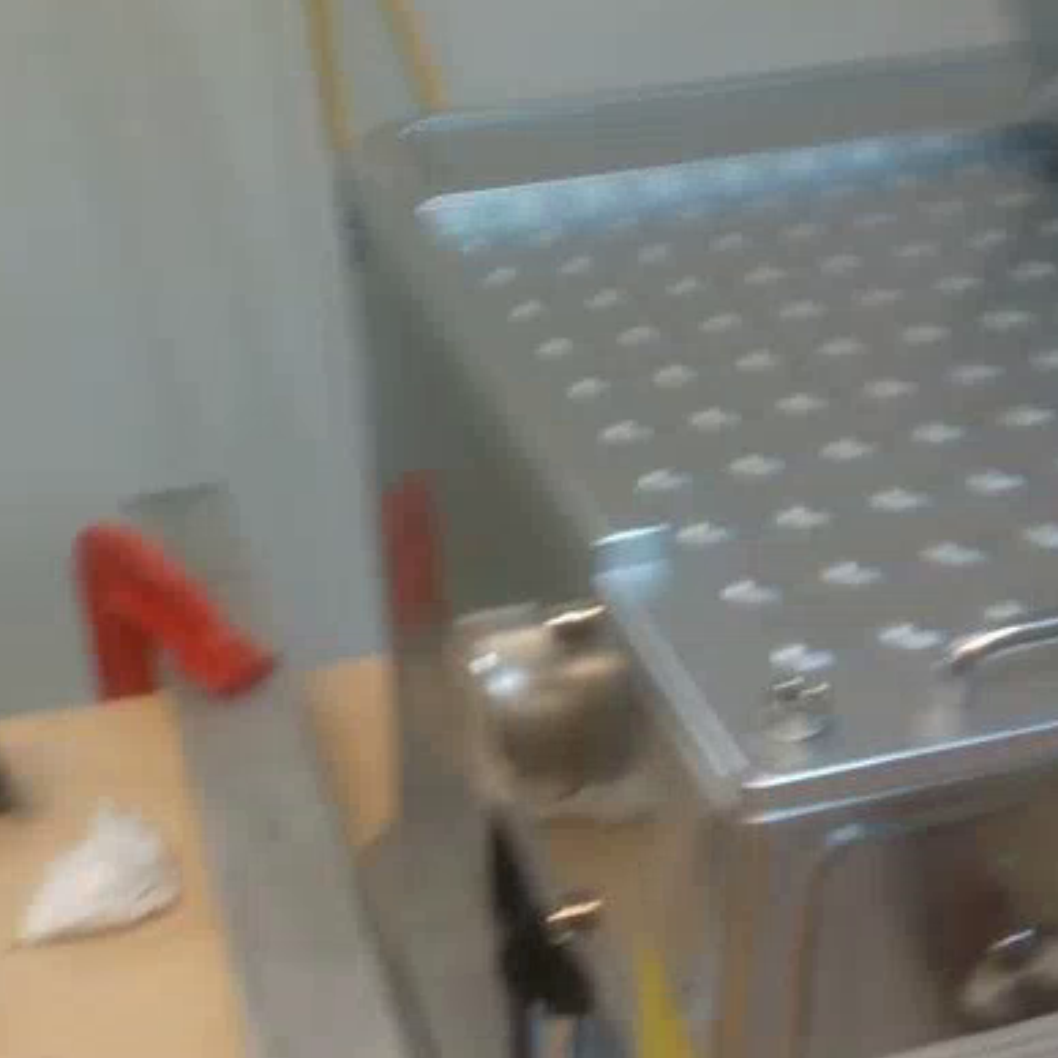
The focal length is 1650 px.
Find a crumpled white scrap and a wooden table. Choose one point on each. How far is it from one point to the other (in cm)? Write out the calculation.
Crumpled white scrap: at (107, 871), depth ≈ 61.7 cm
Wooden table: at (94, 993), depth ≈ 60.1 cm
Offset across the image ≈ 4.1 cm
Depth offset = 61.7 - 60.1 = 1.6 cm
Total distance = √(offset across the image² + depth offset²) = √(4.1² + 1.6²) = 4.4 cm
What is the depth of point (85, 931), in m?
0.620
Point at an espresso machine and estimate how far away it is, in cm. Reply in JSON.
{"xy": [857, 448], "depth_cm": 29.0}
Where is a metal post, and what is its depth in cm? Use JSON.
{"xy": [284, 912], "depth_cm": 56.7}
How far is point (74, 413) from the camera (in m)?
0.805
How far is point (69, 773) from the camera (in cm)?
69.5
